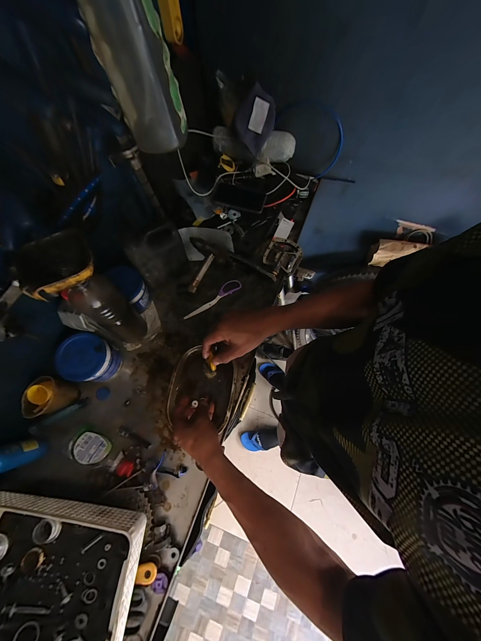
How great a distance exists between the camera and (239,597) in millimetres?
1073

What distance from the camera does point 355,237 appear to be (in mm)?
934

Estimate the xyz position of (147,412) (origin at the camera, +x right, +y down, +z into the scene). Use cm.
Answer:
(-22.5, 22.3, 54.6)

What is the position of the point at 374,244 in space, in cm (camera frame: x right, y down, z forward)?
(53.2, -30.1, 89.3)

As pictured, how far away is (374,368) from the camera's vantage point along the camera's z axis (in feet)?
0.871

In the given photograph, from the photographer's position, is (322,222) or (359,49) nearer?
(359,49)

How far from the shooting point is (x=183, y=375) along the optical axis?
55.3cm

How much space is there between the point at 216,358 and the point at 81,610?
49.2cm

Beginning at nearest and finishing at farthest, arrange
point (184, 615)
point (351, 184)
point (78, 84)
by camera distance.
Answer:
1. point (78, 84)
2. point (351, 184)
3. point (184, 615)

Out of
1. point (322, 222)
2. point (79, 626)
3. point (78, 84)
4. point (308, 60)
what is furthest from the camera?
point (322, 222)

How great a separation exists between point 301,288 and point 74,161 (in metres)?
1.162

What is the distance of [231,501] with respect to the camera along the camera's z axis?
0.358 meters

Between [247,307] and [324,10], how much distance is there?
1.731ft

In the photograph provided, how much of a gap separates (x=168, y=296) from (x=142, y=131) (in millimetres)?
439

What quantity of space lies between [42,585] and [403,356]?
69.9 centimetres

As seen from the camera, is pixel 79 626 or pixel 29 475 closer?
pixel 79 626

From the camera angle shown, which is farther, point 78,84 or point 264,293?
point 264,293

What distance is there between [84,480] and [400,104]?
115.1 cm

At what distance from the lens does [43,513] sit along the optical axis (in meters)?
0.380

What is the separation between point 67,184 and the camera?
1.196 feet

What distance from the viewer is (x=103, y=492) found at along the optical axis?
47.8cm

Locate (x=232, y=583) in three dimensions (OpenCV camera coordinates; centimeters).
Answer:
(-4.1, 127.9, 109.5)

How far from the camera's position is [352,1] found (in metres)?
0.331
